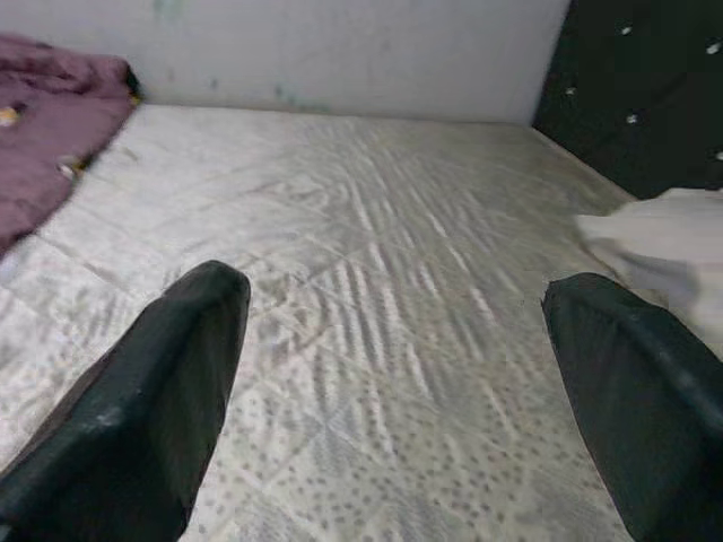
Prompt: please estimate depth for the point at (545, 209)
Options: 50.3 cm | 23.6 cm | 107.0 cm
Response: 107.0 cm

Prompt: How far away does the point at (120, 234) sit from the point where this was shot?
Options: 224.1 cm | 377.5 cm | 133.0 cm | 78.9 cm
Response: 78.9 cm

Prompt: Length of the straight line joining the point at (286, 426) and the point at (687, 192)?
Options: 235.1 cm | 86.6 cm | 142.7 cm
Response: 86.6 cm

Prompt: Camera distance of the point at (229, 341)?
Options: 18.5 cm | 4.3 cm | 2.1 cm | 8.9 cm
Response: 8.9 cm

